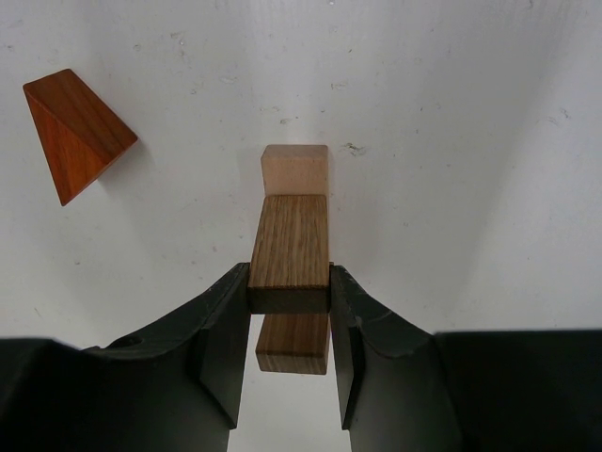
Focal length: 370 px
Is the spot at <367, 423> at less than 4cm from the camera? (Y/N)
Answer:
N.
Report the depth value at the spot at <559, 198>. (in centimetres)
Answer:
17.4cm.
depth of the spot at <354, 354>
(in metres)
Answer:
0.074m.
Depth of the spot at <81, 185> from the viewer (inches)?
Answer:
6.7in.
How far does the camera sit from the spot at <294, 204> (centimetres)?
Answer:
16.8cm.
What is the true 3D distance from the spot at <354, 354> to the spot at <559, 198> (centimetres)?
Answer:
15.6cm.
